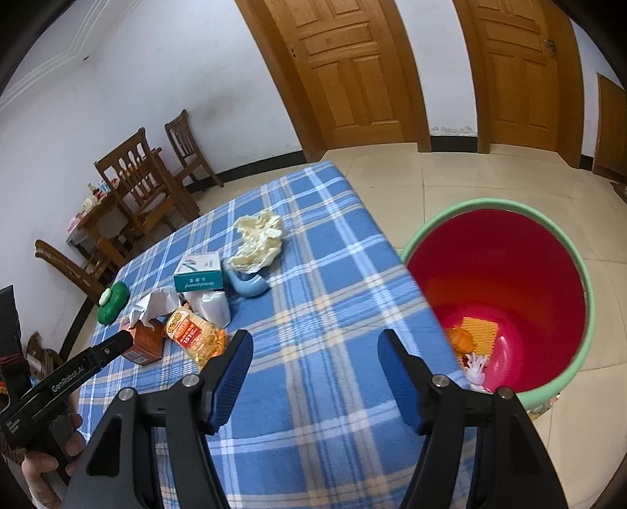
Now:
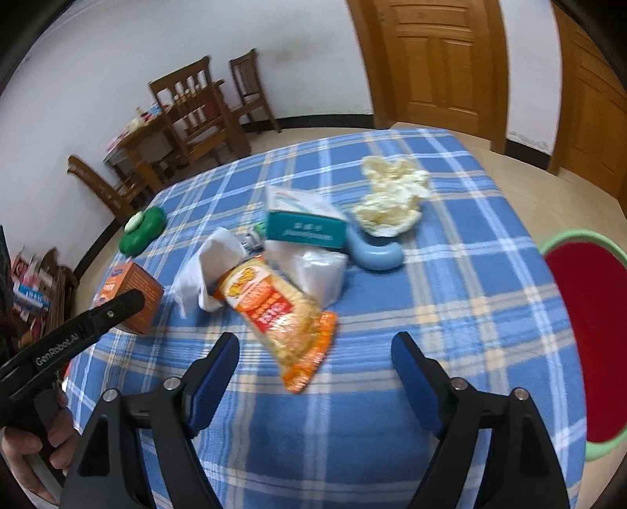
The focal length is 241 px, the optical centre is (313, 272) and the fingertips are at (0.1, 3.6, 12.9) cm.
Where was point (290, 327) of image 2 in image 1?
[199, 342]
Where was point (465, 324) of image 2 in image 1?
[310, 317]
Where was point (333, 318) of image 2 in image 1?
[224, 333]
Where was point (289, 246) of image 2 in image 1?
[194, 294]
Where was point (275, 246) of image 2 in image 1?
[187, 295]
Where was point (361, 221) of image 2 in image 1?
[235, 266]
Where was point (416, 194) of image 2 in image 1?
[270, 236]
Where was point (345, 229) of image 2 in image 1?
[227, 274]
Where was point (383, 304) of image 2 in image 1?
[257, 317]
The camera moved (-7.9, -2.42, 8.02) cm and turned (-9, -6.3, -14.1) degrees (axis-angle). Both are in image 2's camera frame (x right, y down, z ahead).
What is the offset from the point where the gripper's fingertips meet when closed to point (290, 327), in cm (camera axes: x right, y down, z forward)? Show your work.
In image 1: (199, 342)
Lens distortion: too large to triangulate
Depth by eye ≈ 13.6 cm
Right of the camera = (x − centre x) × depth / focal length = (290 − 313) × 13.6 / 241 = -1.3 cm
Down from the camera = (y − centre y) × depth / focal length = (327 − 272) × 13.6 / 241 = 3.1 cm
From the fingertips = (right, down, depth) − fingertips = (-1.3, 3.1, 13.6) − (0.1, 3.6, 12.9) = (-1.4, -0.5, 0.7) cm
Between the fingers? maybe
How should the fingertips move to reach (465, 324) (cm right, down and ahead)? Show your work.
In image 1: (310, 317)
Lens distortion: too large to triangulate
Depth by eye ≈ 12.4 cm
Right of the camera ≈ 9.3 cm
Down from the camera ≈ 3.2 cm
From the fingertips = (right, down, depth) − fingertips = (9.3, 3.2, 12.4) − (0.1, 3.6, 12.9) = (9.2, -0.4, -0.5) cm
Between the fingers? no
